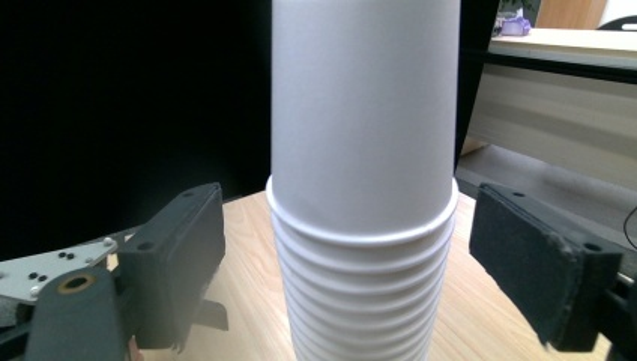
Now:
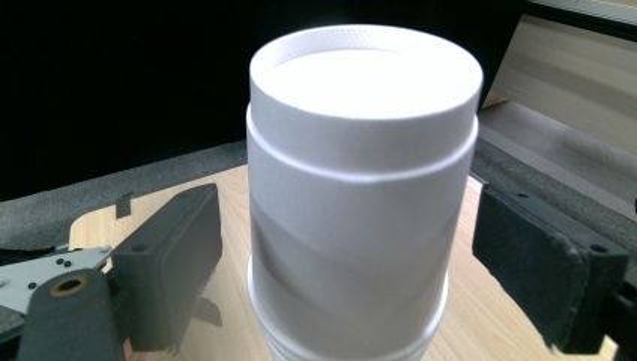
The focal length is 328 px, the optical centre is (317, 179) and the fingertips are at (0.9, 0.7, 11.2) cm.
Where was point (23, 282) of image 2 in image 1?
[23, 273]
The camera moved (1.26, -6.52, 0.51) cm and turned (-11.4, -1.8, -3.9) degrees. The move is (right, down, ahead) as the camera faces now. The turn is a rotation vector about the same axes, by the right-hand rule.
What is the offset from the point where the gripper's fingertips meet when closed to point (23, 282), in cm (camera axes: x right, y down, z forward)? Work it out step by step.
Match in image 1: (23, 273)
Lens distortion: small
Without the rotation = (23, 273) rotated by (11.4, 1.8, 3.9) degrees = (46, 185)
Shift in y = 185 − 282 = -97 px
Pixels from centre = 185 − 179 = 6 px
Depth = (focal length × move down − pixels from centre × move ahead) / shift = (328 × (-6.52) − 6 × 0.51) / (-97) = (-2138.56 − 3.06) / (-97) = -2141.62 / (-97) = 22.1 cm
Right of the camera ≈ -20.1 cm
Down from the camera ≈ 6.9 cm
Offset = (right, down, depth) − fingertips = (-20.1, 6.9, 22.1) − (0.9, 0.7, 11.2) = (-21.0, 6.2, 10.9) cm
Between the fingers? no
